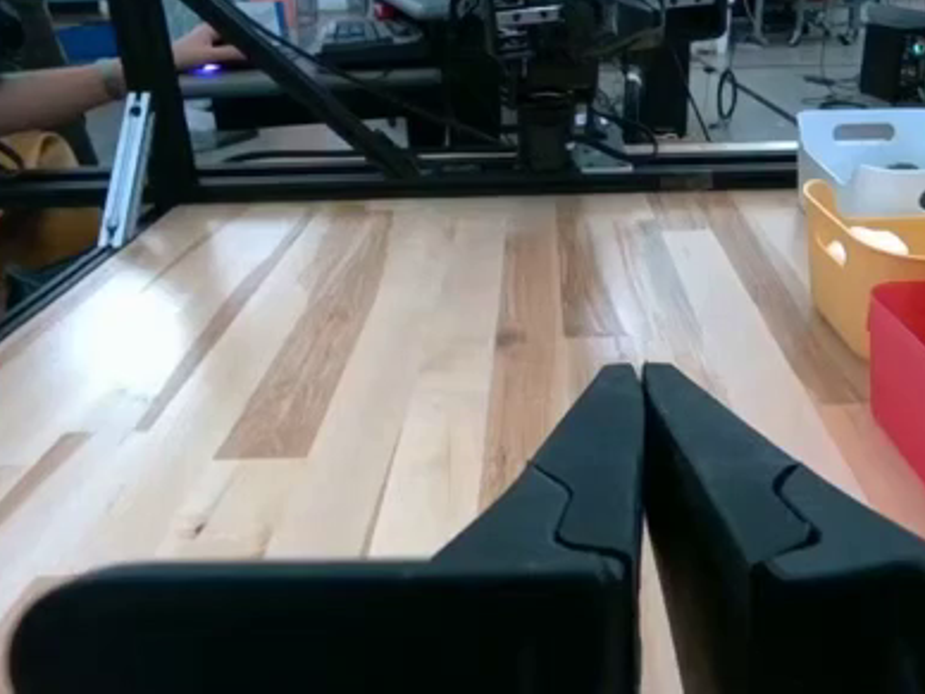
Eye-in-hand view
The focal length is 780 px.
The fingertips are 17.0 centimetres off the table.
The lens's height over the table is 22.9 centimetres.
